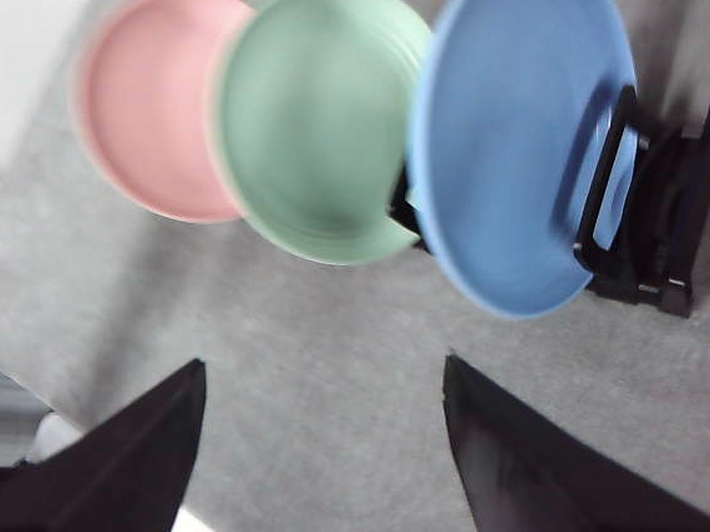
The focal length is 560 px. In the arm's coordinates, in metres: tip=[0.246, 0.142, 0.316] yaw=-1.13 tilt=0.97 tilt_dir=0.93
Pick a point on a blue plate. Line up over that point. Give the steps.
Blue plate: pixel (517, 131)
Spot straight below the gripper: (588, 463)
Gap right in the image ≈ 0.013 m (measured parallel to the ground, though from here the point appears left of the landing spot)
Gap up in the image ≈ 0.174 m
Image right, in the arm's axes = (cos(yaw), sin(yaw)) = (cos(-1.13), sin(-1.13)) = (0.427, -0.904)
Image up, in the arm's axes = (-sin(yaw), cos(yaw)) = (0.904, 0.427)
Move = gap right × image right + gap up × image up = 0.013 × (0.427, -0.904) + 0.174 × (0.904, 0.427) = (0.163, 0.063) m
Goal = tip + move = (0.246, 0.142) + (0.163, 0.063) = (0.409, 0.205) m
Distance to move = √(0.163² + 0.063²) = 0.175 m
Lined up before moving (within 0.02 m)? 0.175 ≥ 0.02, so no
